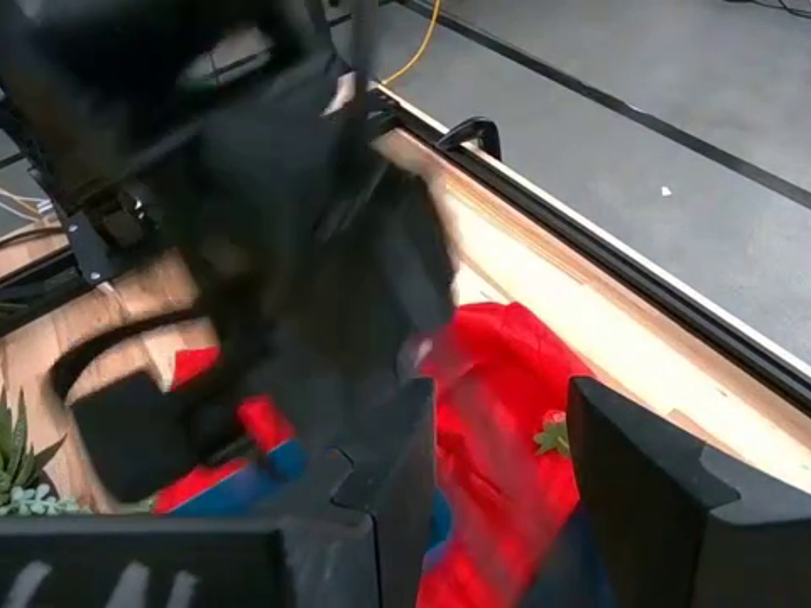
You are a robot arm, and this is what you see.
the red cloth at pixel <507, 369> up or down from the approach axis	down
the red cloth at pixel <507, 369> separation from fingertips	382 millimeters
